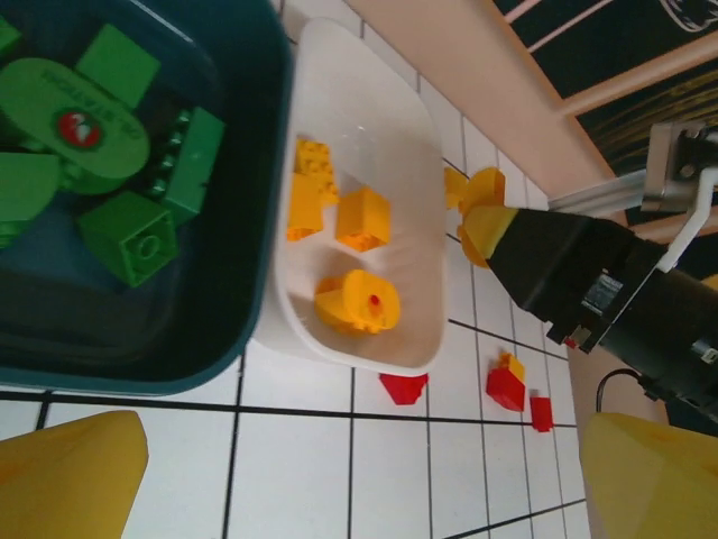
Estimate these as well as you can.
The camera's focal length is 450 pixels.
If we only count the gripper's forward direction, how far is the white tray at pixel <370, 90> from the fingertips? 0.33 m.
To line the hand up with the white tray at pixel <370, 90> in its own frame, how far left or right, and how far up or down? 0.01 m right and 0.04 m up.
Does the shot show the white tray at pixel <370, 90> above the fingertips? Yes.
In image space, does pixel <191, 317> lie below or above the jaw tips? Above.
